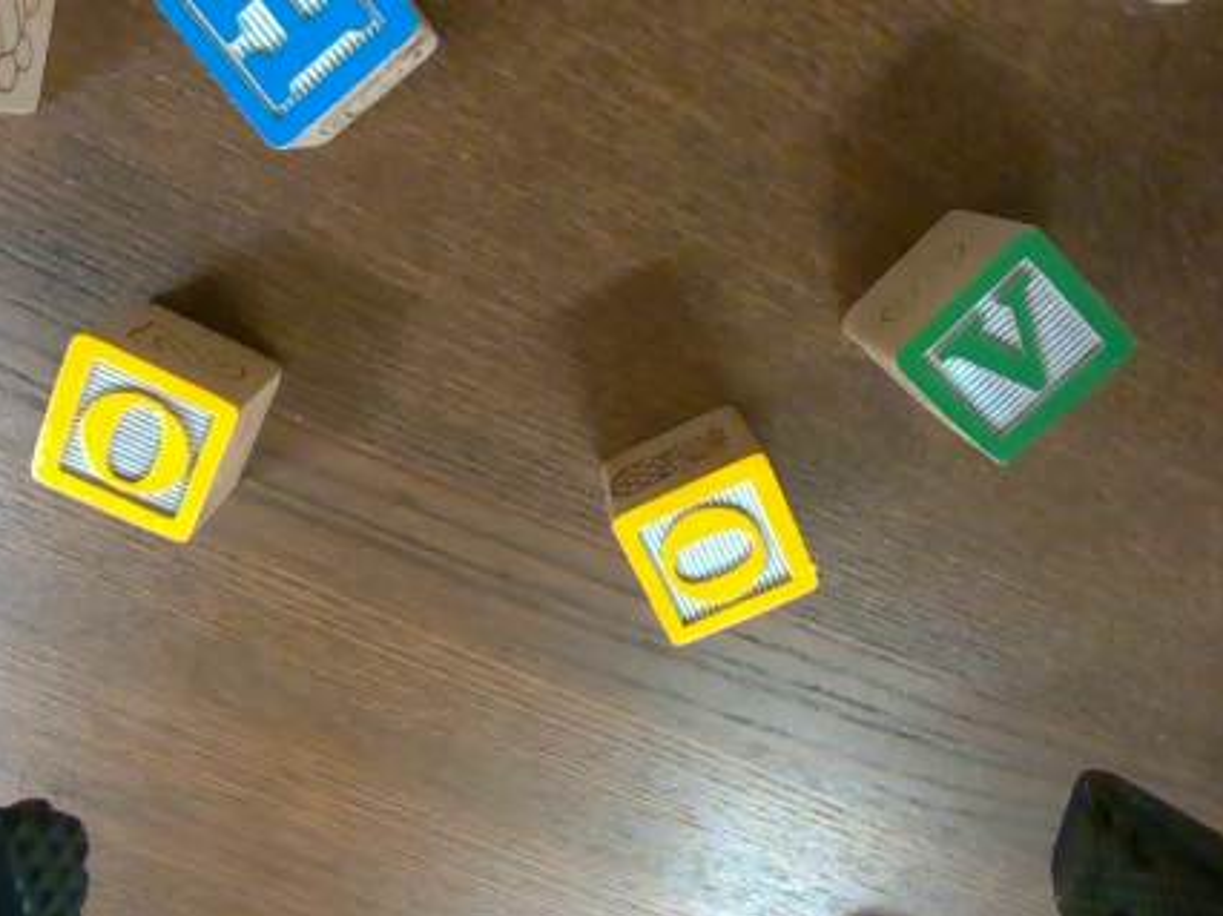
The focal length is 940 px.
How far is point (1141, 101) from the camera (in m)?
0.168
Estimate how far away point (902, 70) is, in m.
0.167
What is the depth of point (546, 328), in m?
0.186
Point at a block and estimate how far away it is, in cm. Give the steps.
Position in the image: (983, 320)
Edge pixels: (911, 252), (1069, 410)
Apparent size = √((1069 − 911)² + (410 − 252)²) = 223 px
Actual size ≈ 4.0 cm
Depth = focal length × actual size / apparent size = 940 × 4.0 / 223 = 16.9 cm
